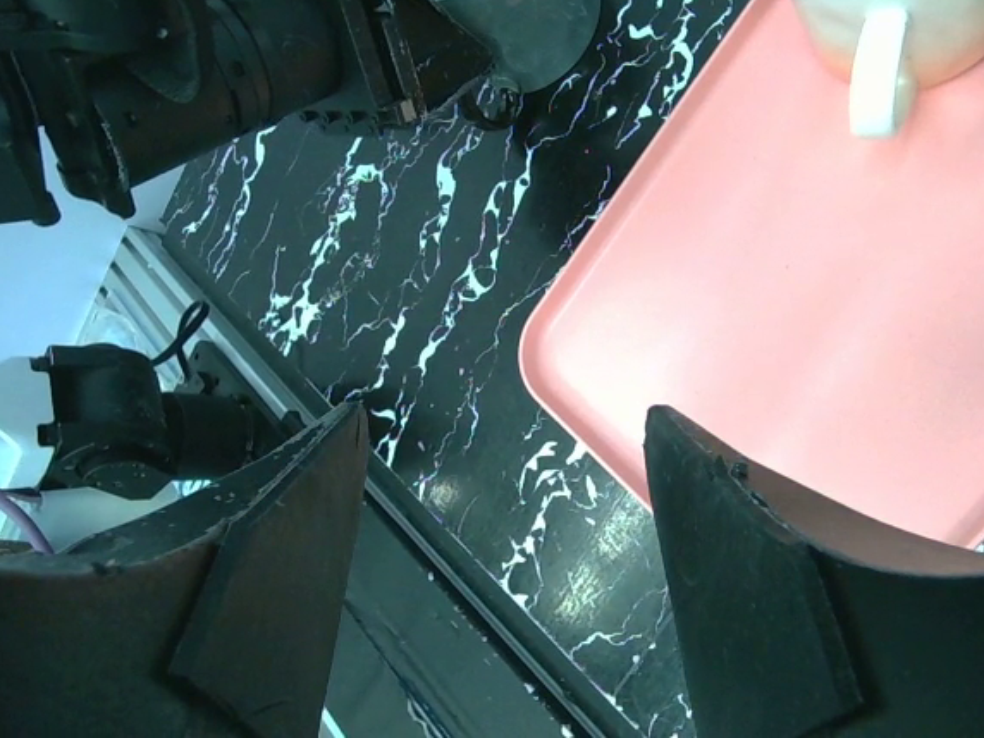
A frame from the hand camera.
### To blur out the part of the pink tray @ (x=836, y=298) for privacy, which half of the image should I blur, left or right?
[1] left [2] right
2

### If the white mug handle were knocked straight sideways toward the farther of the photo's left and right edges, which edge would it head for, left or right?
[1] left [2] right
1

